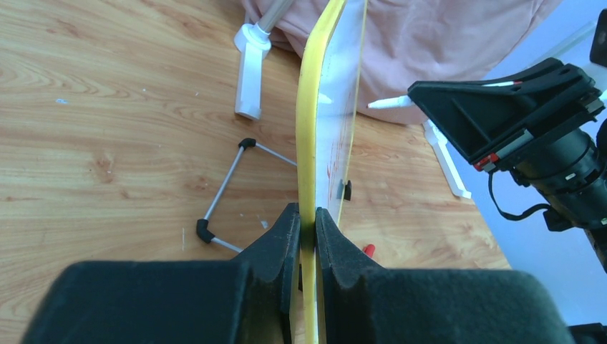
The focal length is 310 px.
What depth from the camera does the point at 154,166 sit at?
12.24 inches

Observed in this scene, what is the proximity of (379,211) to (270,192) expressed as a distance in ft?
0.68

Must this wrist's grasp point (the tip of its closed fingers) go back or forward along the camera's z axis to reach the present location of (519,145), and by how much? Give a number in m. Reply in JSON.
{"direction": "forward", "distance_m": 0.099}

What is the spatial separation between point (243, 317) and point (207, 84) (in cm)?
43.0

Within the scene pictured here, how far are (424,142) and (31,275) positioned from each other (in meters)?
0.76

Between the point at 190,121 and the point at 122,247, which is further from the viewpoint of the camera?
the point at 190,121

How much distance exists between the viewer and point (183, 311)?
3.2cm

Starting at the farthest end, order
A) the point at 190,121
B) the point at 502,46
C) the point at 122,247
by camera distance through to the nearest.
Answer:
the point at 502,46 → the point at 190,121 → the point at 122,247

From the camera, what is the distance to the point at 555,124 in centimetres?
23.6

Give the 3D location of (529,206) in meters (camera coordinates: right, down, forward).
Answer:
(0.529, 0.074, 0.734)

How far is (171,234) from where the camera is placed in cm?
28.6

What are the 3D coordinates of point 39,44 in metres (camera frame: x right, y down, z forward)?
(-0.270, -0.131, 0.306)

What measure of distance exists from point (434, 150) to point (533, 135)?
1.837 ft

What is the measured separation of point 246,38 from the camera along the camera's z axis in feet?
1.61

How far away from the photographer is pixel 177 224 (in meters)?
0.29

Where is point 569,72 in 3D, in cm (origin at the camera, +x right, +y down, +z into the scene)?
(19.1, -7.6, 22.4)

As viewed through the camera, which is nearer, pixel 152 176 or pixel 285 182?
pixel 152 176

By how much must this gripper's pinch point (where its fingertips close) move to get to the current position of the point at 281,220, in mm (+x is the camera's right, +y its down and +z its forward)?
(-10, -1, -28)

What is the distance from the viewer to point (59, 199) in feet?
0.81

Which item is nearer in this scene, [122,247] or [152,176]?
[122,247]

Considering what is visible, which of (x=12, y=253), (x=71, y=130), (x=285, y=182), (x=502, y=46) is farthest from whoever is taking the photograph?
(x=502, y=46)

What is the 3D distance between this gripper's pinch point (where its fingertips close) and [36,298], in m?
0.21

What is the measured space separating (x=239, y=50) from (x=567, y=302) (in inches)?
33.66

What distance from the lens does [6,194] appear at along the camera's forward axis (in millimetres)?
229

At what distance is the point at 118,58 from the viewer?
0.35 m

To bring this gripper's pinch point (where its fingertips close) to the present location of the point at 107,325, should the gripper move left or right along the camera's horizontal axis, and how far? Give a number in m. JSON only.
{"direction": "left", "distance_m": 0.020}

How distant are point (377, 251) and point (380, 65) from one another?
0.31 m
